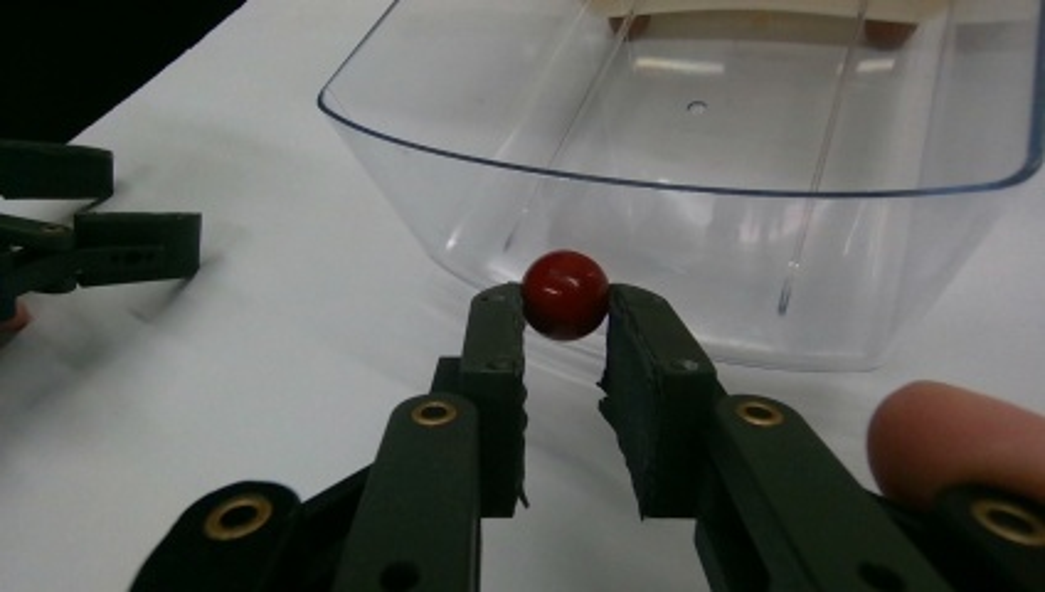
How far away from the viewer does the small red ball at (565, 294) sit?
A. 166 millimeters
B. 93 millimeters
B
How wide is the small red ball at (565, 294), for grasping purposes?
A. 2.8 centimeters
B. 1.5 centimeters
B
